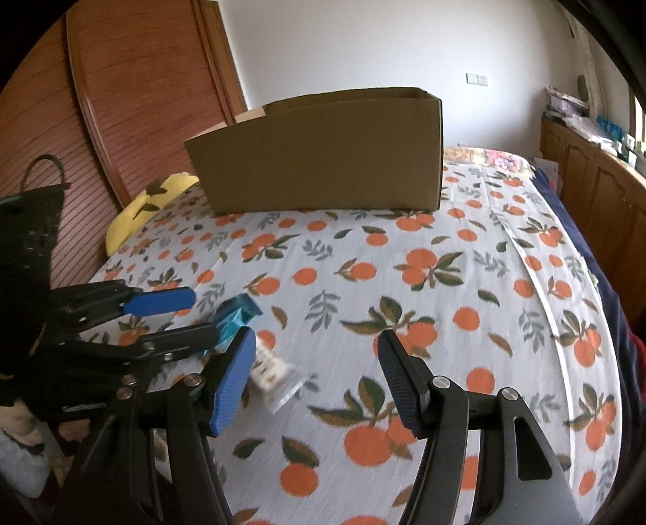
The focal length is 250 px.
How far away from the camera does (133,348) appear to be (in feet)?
0.333

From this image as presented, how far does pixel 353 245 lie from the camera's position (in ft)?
0.758

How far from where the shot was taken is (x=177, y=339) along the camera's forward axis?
4.90 inches

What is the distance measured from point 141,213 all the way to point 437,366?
31.60 inches

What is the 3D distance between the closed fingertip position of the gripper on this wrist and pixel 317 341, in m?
0.037

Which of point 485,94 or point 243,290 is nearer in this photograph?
point 243,290

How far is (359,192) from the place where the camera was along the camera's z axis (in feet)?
0.851

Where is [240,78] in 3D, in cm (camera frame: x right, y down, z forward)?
(-69.2, -171.8, 169.3)

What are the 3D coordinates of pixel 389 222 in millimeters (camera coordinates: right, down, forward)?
(76, -47, 248)

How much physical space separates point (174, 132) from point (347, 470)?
3.690 feet

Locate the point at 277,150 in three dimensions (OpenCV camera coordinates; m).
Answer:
(-0.041, -0.126, 0.245)

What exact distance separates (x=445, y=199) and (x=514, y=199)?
10.5 cm

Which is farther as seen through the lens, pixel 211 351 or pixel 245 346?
pixel 211 351

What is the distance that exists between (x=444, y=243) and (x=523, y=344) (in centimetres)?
11.8

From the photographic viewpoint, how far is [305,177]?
0.863 feet

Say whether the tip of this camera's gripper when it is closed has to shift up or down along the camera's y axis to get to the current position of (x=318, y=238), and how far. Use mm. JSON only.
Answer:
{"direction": "up", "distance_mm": 66}

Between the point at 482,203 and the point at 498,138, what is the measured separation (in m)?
1.938

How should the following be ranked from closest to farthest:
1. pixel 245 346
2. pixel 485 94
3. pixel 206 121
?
pixel 245 346 → pixel 206 121 → pixel 485 94

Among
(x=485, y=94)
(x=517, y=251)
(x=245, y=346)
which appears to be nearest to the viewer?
(x=245, y=346)

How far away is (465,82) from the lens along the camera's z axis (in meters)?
1.206

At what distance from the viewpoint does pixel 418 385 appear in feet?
0.241

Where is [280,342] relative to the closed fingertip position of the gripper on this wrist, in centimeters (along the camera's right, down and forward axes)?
(-2.6, 1.6, 3.9)

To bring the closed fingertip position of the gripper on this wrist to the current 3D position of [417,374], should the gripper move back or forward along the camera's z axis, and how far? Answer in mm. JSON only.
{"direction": "back", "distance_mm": 50}

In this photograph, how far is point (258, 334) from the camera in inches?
6.94

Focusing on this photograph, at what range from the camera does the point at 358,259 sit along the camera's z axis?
0.216 metres

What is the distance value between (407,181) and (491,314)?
0.154m
